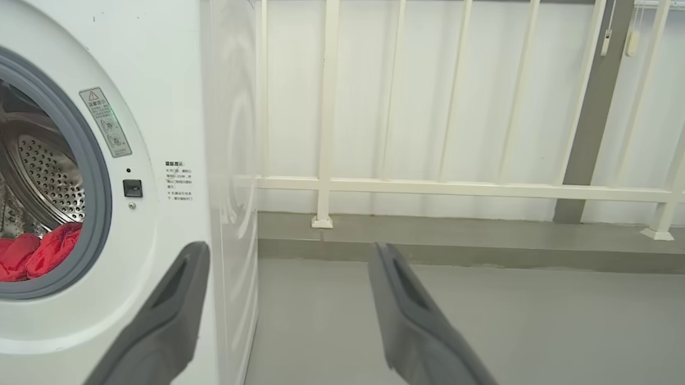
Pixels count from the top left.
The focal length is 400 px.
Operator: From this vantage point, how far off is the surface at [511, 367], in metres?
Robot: 0.906 m
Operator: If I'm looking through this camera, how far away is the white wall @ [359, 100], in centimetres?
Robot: 141.2 cm
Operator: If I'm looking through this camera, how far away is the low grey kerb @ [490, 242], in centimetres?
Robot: 137.7 cm
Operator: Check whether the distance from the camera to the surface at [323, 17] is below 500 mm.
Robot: Nope
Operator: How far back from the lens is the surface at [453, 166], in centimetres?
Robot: 148.2 cm
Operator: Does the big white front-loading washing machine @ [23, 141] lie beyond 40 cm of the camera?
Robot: Yep
